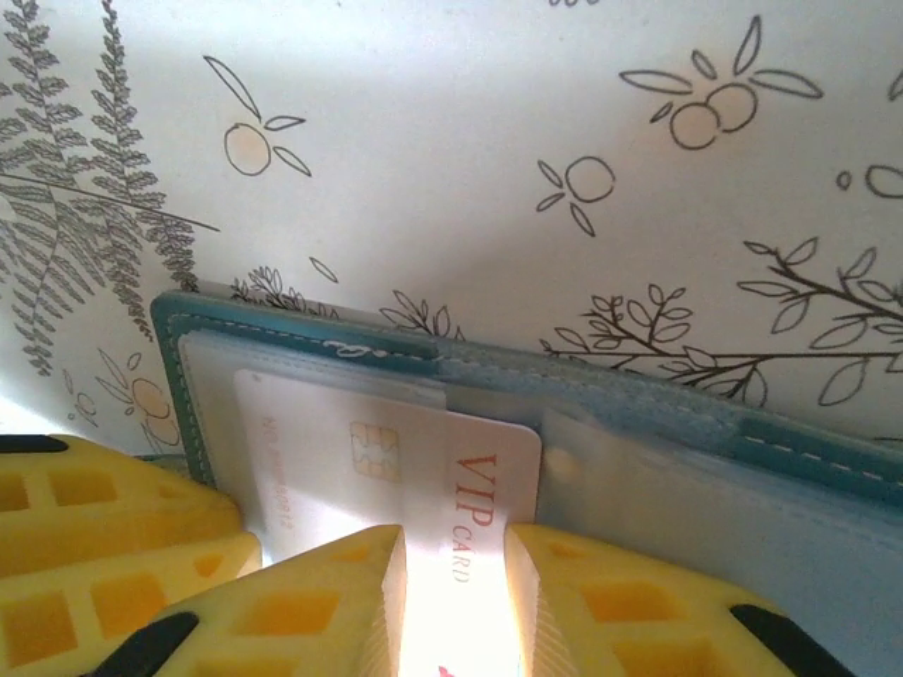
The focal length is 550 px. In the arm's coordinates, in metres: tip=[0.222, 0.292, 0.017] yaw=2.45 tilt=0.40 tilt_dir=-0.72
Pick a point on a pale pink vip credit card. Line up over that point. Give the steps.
Pale pink vip credit card: at (346, 461)
Where the gripper would land: (465, 543)
Gap right in the picture ≈ -0.022 m
Gap up in the picture ≈ 0.011 m
Picture right, in the arm's axes = (cos(yaw), sin(yaw)) = (cos(2.45), sin(2.45)) = (-0.770, 0.638)
Picture up, in the arm's axes = (-sin(yaw), cos(yaw)) = (-0.638, -0.770)
Move = gap right × picture right + gap up × picture up = -0.022 × (-0.770, 0.638) + 0.011 × (-0.638, -0.770) = (0.010, -0.023) m
Goal = tip + move = (0.222, 0.292) + (0.010, -0.023) = (0.232, 0.269) m
Length of the move = √(0.010² + (-0.023)²) = 0.025 m
Lined up to begin with (within 0.02 m)? 0.025 ≥ 0.02, so no
